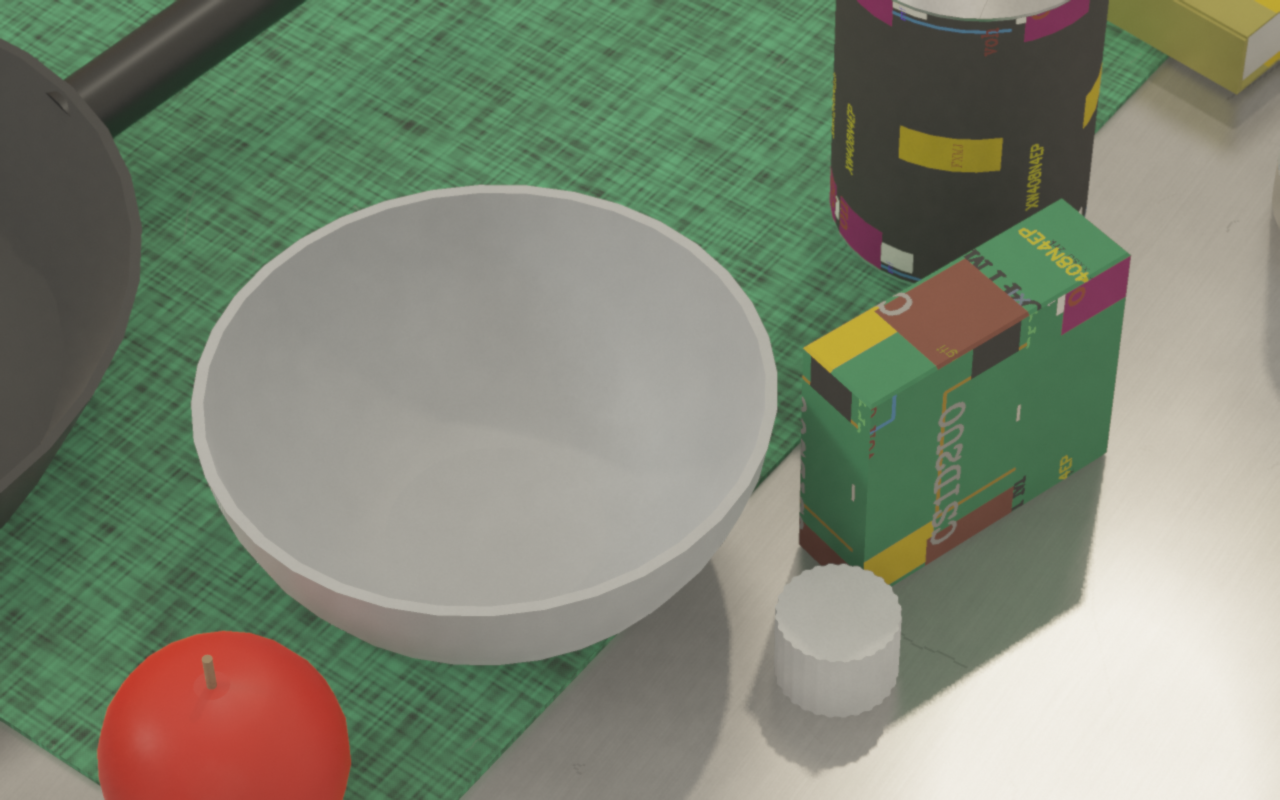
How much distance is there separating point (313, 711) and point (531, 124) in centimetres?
26.3

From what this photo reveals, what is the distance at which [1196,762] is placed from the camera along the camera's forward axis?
0.862m

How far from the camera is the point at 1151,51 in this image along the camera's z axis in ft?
3.412

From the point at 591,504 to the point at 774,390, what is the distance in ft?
0.244

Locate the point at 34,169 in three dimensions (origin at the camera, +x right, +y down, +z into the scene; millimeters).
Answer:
(-173, -66, 981)

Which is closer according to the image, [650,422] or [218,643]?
[218,643]

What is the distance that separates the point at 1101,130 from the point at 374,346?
237 millimetres

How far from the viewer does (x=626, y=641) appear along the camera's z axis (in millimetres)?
892

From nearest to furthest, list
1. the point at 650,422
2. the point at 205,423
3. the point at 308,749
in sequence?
the point at 308,749
the point at 205,423
the point at 650,422

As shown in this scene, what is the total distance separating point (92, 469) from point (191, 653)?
0.128 meters

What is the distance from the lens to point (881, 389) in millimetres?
845

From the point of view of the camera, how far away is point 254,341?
900mm

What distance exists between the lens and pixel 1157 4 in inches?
40.52

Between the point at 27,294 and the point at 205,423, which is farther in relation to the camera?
the point at 27,294

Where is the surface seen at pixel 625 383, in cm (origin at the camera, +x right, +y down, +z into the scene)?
(-0.4, -0.4, 92.7)

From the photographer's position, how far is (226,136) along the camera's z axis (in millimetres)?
1022

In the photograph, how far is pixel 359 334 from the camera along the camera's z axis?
925 millimetres

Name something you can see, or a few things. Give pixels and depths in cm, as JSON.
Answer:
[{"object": "cap", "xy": [837, 640], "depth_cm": 86.2}]
